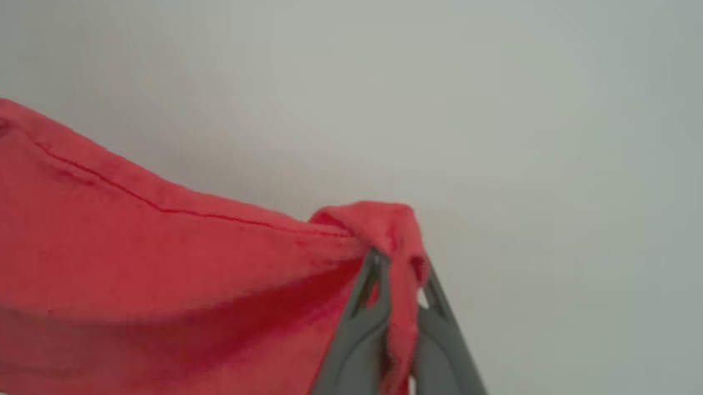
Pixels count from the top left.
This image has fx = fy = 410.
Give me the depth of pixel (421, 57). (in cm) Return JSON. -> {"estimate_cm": 26}
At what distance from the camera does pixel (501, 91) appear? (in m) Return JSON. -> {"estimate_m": 0.26}
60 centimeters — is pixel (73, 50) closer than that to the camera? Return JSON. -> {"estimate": true}
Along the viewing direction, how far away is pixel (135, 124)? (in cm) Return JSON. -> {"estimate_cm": 36}
